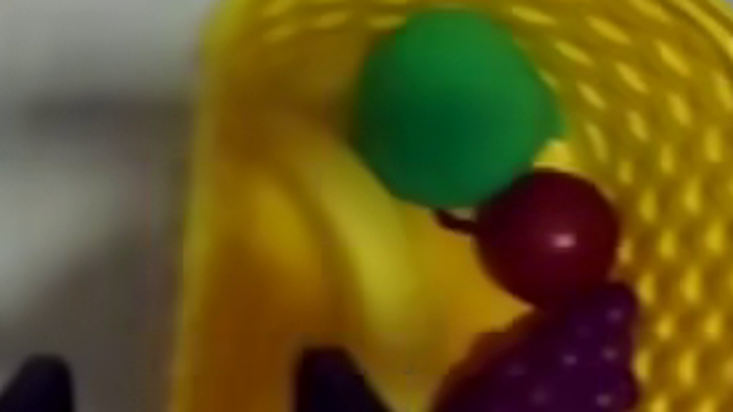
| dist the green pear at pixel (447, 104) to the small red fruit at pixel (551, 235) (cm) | 6 |
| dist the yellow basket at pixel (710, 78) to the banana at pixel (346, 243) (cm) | 13 |
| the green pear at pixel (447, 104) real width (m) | 0.06 |
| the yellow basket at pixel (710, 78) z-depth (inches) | 12 |
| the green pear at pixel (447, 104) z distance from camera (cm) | 31 |
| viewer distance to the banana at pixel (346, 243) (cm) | 33 |
